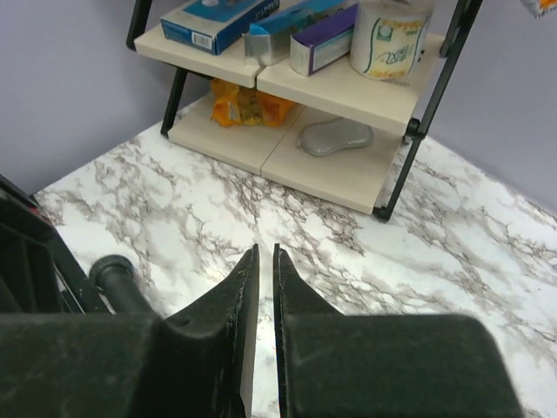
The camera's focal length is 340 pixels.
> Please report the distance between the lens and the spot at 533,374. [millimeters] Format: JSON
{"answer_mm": 493}
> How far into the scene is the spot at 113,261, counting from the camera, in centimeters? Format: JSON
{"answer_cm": 54.8}
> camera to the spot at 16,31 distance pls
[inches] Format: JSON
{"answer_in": 21.1}
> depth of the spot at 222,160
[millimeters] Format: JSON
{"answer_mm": 717}
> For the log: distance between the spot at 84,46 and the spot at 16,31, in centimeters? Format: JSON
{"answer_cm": 10.2}
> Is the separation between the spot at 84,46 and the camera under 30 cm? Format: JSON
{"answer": false}
